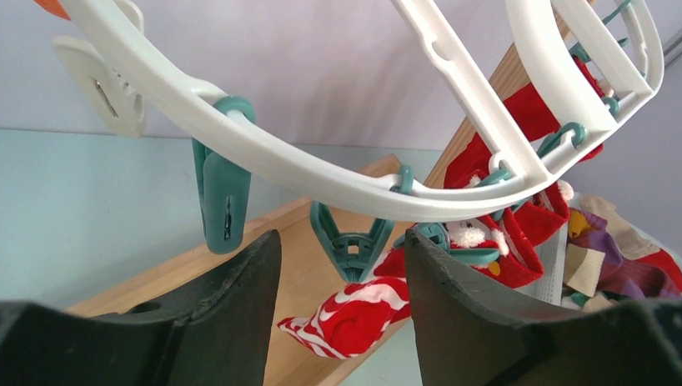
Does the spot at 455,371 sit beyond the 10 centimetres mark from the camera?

nope

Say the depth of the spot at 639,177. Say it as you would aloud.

seventy-five centimetres

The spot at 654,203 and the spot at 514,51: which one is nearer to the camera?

the spot at 514,51

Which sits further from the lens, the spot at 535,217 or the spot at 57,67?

the spot at 57,67

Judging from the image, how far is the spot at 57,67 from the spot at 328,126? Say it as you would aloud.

forty-one centimetres

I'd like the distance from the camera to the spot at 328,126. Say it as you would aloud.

sixty-eight centimetres

